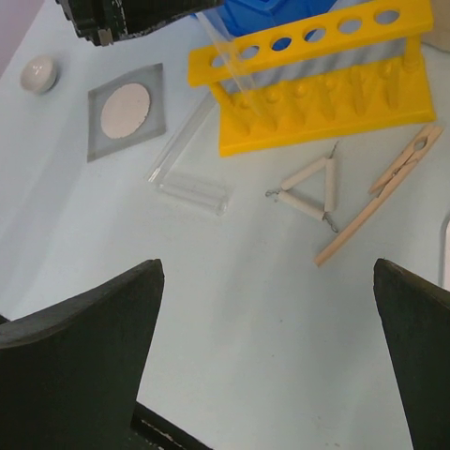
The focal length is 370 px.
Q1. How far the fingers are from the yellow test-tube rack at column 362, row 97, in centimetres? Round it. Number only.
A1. 28

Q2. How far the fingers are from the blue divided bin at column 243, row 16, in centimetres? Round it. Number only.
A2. 38

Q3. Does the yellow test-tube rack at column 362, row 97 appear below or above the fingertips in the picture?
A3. above

